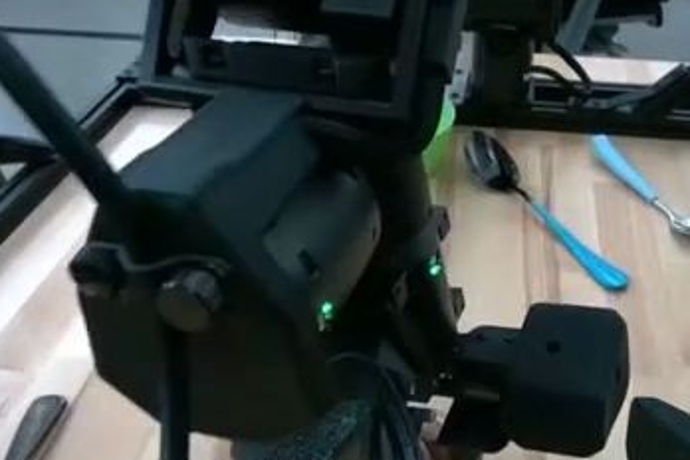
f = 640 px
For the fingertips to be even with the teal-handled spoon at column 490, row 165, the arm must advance 0.446 m.
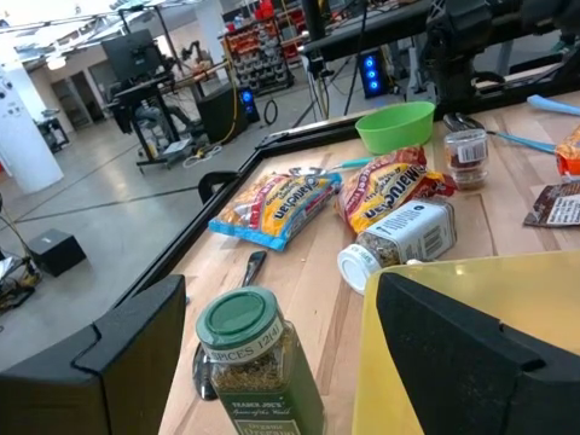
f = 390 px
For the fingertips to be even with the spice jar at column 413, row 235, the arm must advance 0.207 m.
